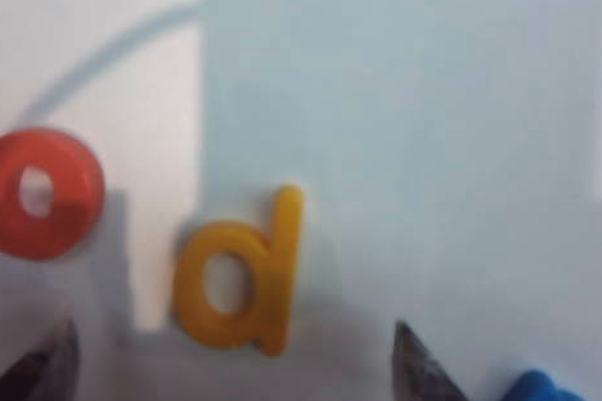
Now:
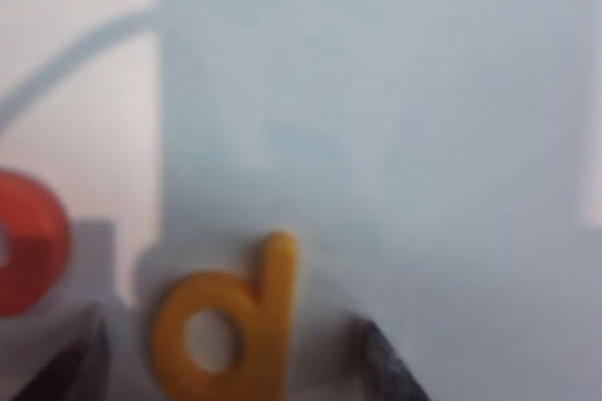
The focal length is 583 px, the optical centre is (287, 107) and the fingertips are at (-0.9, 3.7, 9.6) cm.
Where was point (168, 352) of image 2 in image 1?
[187, 292]
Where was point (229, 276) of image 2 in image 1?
[243, 224]
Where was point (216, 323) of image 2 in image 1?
[231, 264]
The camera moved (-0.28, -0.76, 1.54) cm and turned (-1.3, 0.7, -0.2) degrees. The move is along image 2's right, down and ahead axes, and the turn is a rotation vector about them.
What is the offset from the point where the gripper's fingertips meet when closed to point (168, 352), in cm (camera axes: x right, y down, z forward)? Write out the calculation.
Match in image 1: (187, 292)
Lens distortion: small
With the camera's turn undone = (187, 292) rotated by (1.3, -0.7, 0.2) degrees = (180, 278)
Disparity in y = 278 - 352 = -74 px
Pixels from centre = 278 - 107 = 171 px
Depth = (focal length * move down - pixels from centre * move ahead) / disparity = (583 * (-0.76) - 171 * 1.54) / (-74) = (-443.08 - 263.34) / (-74) = -706.42 / (-74) = 9.5 cm
Right of the camera = (x - centre x) * depth / focal length = (168 - 287) * 9.5 / 583 = -1.9 cm
Down from the camera = (y - centre y) * depth / focal length = (352 - 107) * 9.5 / 583 = 4.0 cm
From the fingertips = (right, down, depth) - fingertips = (-1.9, 4.0, 9.5) - (-0.9, 3.7, 9.6) = (-1.0, 0.3, -0.1) cm
Would closing now pinch that exact spot? yes
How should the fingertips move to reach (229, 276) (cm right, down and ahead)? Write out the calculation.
Match in image 1: (243, 224)
Lens distortion: small
With the camera's turn undone = (243, 224) rotated by (1.3, -0.7, 0.2) degrees = (236, 210)
Disparity in y = 210 - 276 = -66 px
Pixels from centre = 210 - 107 = 103 px
Depth = (focal length * move down - pixels from centre * move ahead) / disparity = (583 * (-0.76) - 103 * 1.54) / (-66) = (-443.08 - 158.62) / (-66) = -601.7 / (-66) = 9.1 cm
Right of the camera = (x - centre x) * depth / focal length = (229 - 287) * 9.1 / 583 = -0.9 cm
Down from the camera = (y - centre y) * depth / focal length = (276 - 107) * 9.1 / 583 = 2.6 cm
From the fingertips = (right, down, depth) - fingertips = (-0.9, 2.6, 9.1) - (-0.9, 3.7, 9.6) = (0.0, -1.1, -0.5) cm
Would closing now pinch that exact spot? maybe
